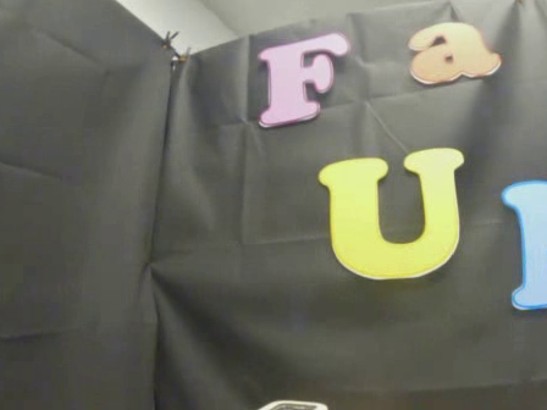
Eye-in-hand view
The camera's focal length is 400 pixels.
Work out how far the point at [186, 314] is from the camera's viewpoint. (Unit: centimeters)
~105.7 cm

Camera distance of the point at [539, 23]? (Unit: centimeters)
~90.1 cm

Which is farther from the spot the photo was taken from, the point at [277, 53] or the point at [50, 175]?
The point at [277, 53]

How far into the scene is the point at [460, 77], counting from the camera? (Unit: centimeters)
~96.6 cm

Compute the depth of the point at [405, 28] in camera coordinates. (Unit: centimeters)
~108.8 cm

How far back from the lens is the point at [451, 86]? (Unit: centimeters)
~95.8 cm

